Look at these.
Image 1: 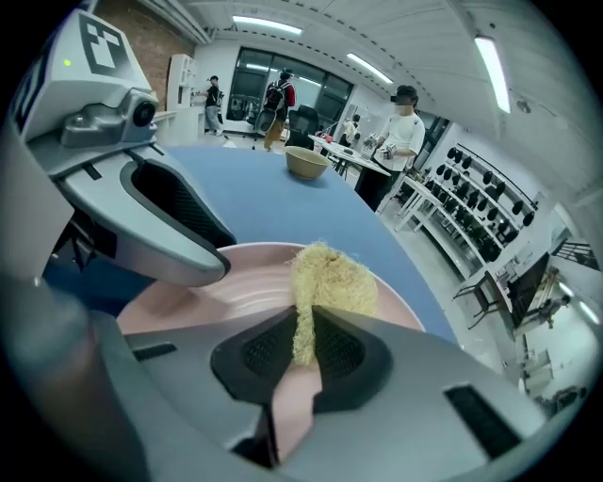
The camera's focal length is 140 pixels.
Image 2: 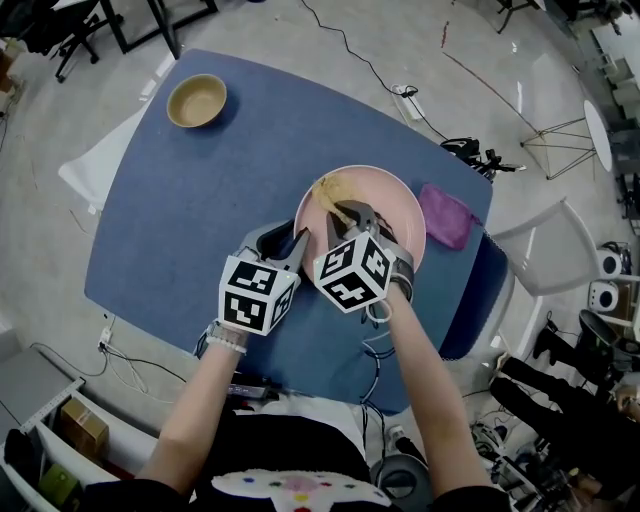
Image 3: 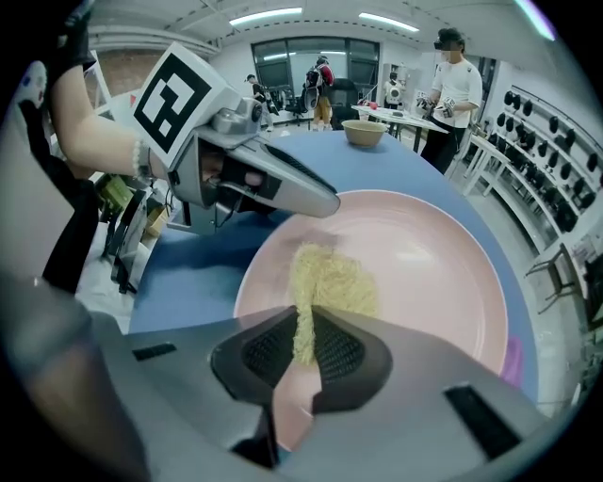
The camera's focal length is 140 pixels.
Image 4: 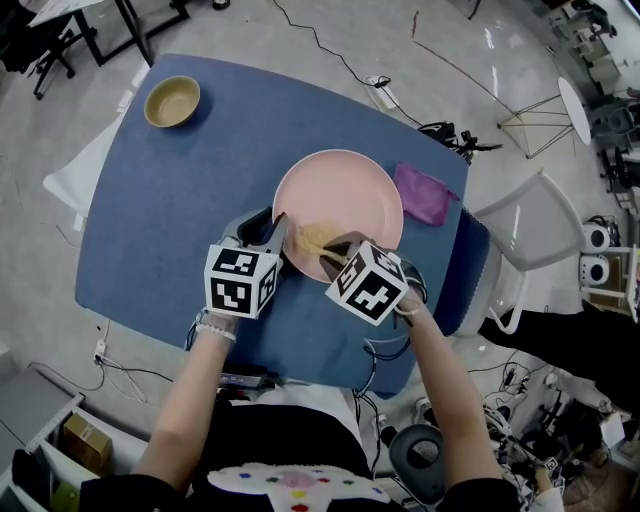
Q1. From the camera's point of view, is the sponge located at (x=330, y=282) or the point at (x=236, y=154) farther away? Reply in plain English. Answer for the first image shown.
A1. The point at (x=236, y=154) is deeper.

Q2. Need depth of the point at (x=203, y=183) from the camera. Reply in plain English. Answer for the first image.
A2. Somewhere near 206 millimeters.

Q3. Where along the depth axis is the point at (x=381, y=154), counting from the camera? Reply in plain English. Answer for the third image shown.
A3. Close to 282 millimeters.

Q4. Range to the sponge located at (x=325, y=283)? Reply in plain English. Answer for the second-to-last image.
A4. Close to 116 millimeters.

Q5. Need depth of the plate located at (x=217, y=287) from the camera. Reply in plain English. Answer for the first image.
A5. Roughly 97 millimeters from the viewpoint.

